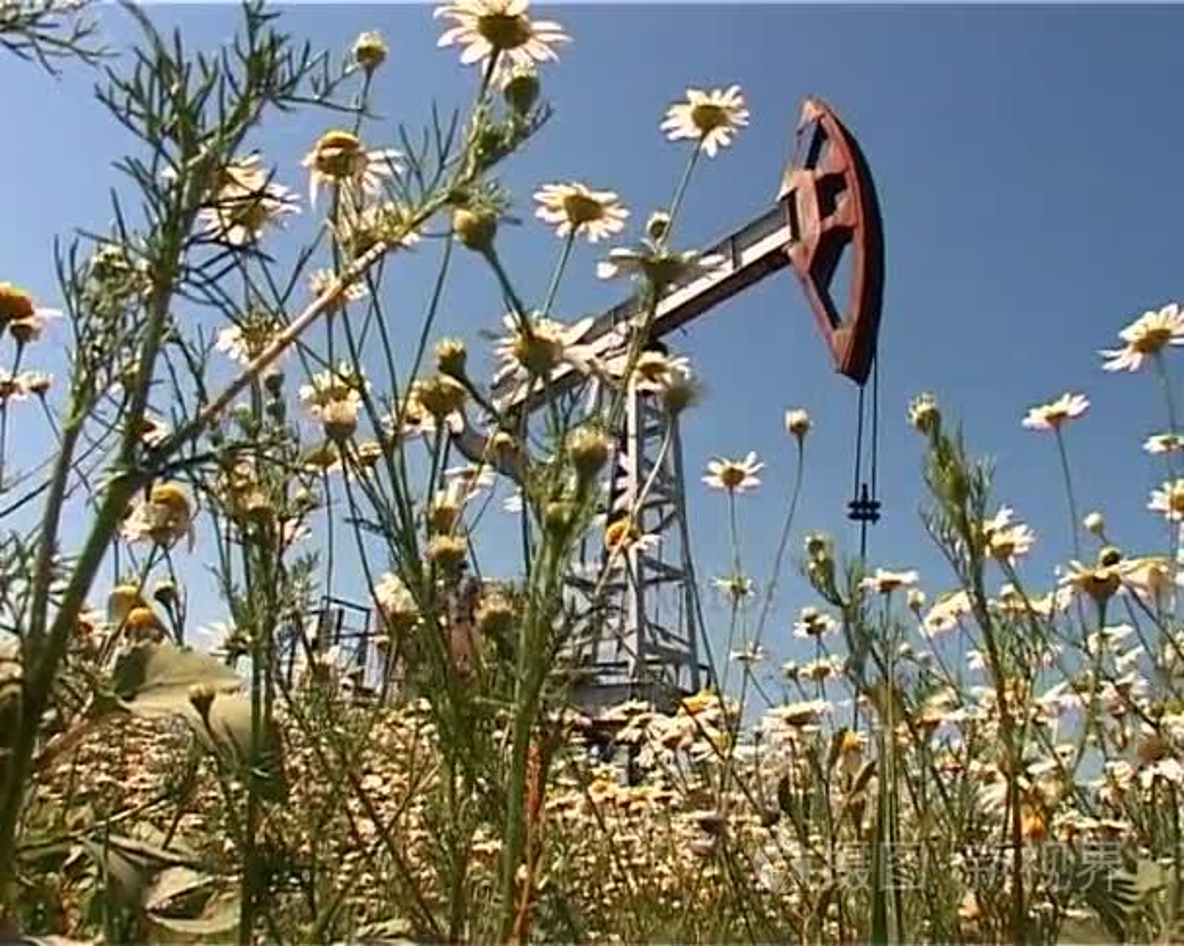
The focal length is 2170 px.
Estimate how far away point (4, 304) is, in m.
0.64
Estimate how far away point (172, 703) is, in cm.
46.9
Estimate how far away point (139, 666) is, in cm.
48.1
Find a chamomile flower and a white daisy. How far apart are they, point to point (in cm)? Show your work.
Chamomile flower: at (659, 265), depth ≈ 60.7 cm
White daisy: at (349, 164), depth ≈ 60.0 cm
Gap across the image ≈ 9.0 cm
Depth gap = 60.7 − 60.0 = 0.7 cm
Straight-line distance = √(gap across the image² + depth gap²) = √(9.0² + 0.7²) = 9.0 cm
